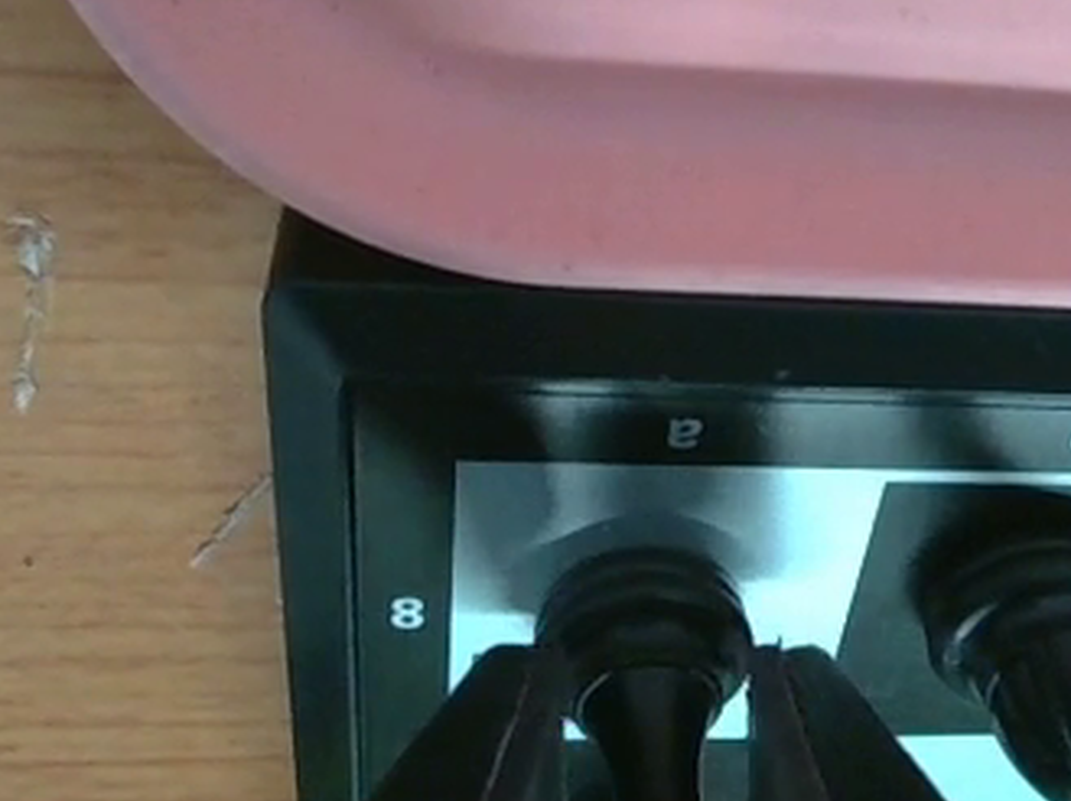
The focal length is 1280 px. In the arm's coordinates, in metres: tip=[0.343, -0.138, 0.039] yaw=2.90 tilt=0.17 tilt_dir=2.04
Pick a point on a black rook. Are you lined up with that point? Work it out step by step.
Black rook: at (655, 617)
Going straight down, the gripper lands at: (661, 722)
Offset right in the picture: about 0.000 m
Offset up in the picture: about 0.003 m
Picture right, in the arm's axes = (cos(yaw), sin(yaw)) = (cos(2.90), sin(2.90)) = (-0.971, 0.239)
Picture up, in the arm's axes = (-sin(yaw), cos(yaw)) = (-0.239, -0.971)
Move = offset right * picture right + offset up * picture up = 0.000 * (-0.971, 0.239) + 0.003 * (-0.239, -0.971) = (-0.001, -0.003) m
New position = tip + move = (0.343, -0.138) + (-0.001, -0.003) = (0.342, -0.141) m
Length of the move = sqrt((-0.001)^2 + (-0.003)^2) = 0.003 m
Lined up (within 0.02 m)? 0.003 < 0.02, so yes
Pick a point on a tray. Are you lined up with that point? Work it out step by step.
Tray: at (603, 161)
Going straight down, the gripper lands at: (661, 722)
Offset right in the picture: about -0.002 m
Offset up in the picture: about 0.038 m
Picture right, in the arm's axes = (cos(yaw), sin(yaw)) = (cos(2.90), sin(2.90)) = (-0.971, 0.239)
Picture up, in the arm's axes = (-sin(yaw), cos(yaw)) = (-0.239, -0.971)
Move = offset right * picture right + offset up * picture up = -0.002 * (-0.971, 0.239) + 0.038 * (-0.239, -0.971) = (-0.007, -0.037) m
New position = tip + move = (0.343, -0.138) + (-0.007, -0.037) = (0.336, -0.175) m
Length of the move = sqrt((-0.007)^2 + (-0.037)^2) = 0.038 m
Lined up (within 0.02 m)? 0.038 >= 0.02, so no
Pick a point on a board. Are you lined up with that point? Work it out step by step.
Board: at (323, 555)
Going straight down, the gripper lands at: (661, 722)
Offset right in the picture: about -0.025 m
Offset up in the picture: about 0.008 m
Picture right, in the arm's axes = (cos(yaw), sin(yaw)) = (cos(2.90), sin(2.90)) = (-0.971, 0.239)
Picture up, in the arm's axes = (-sin(yaw), cos(yaw)) = (-0.239, -0.971)
Move = offset right * picture right + offset up * picture up = -0.025 * (-0.971, 0.239) + 0.008 * (-0.239, -0.971) = (0.022, -0.014) m
New position = tip + move = (0.343, -0.138) + (0.022, -0.014) = (0.365, -0.152) m
Length of the move = sqrt(0.022^2 + (-0.014)^2) = 0.026 m
Lined up (within 0.02 m)? 0.026 >= 0.02, so no
